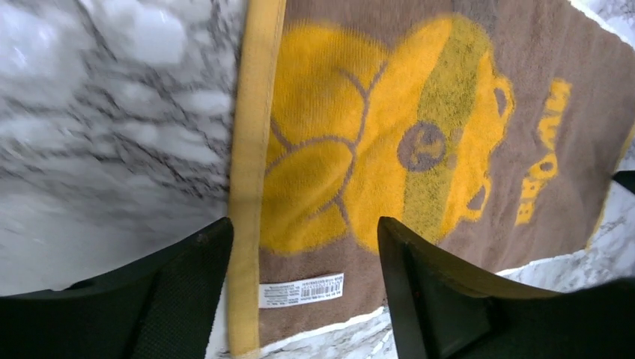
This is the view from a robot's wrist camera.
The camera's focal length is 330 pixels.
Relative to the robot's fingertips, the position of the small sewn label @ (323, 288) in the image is lower.
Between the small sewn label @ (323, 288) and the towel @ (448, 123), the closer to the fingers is the small sewn label.
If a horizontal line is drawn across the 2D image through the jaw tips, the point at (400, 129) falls above it.
